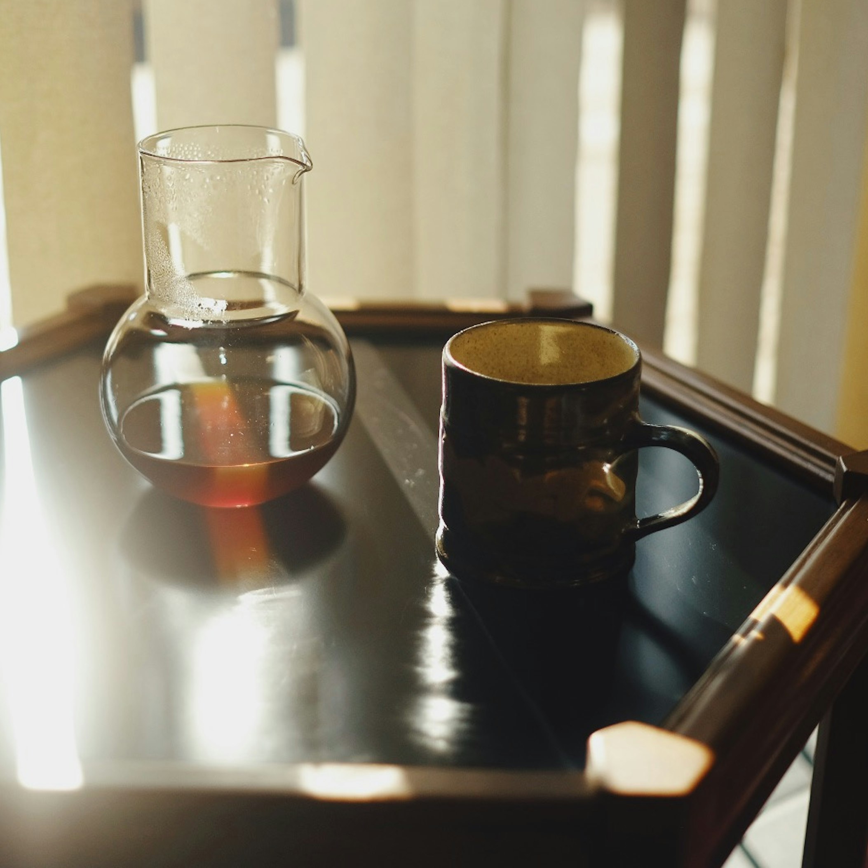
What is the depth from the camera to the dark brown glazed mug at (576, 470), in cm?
45.8
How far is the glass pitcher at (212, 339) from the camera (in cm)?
53.3
